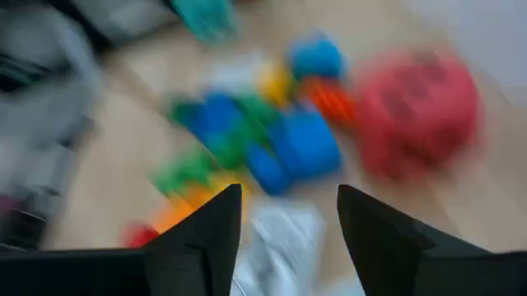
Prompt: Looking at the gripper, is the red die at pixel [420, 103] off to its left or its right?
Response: right

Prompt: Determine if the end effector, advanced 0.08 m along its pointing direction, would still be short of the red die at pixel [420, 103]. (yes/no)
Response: yes

